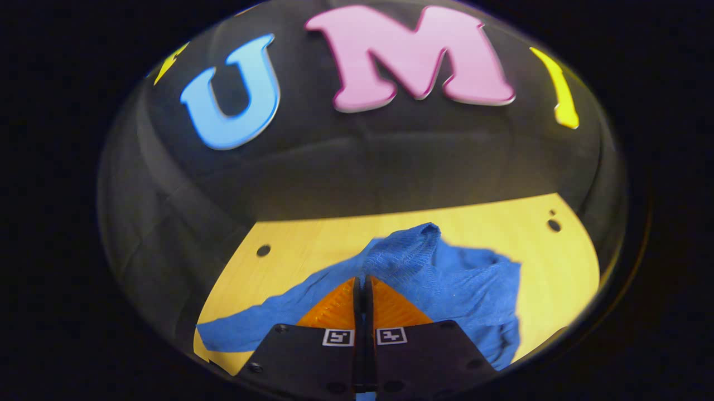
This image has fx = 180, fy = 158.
Of pixel <346, 257> and pixel <420, 93>, the lower depth value goes to pixel <420, 93>.
A string stretched from pixel <420, 93> to the blue garment located at <463, 284> would measure 15.8in.
Looking through the camera, the blue garment located at <463, 284> is about 9.9in away.
Pixel <228, 172> sits 16.3in from the camera.
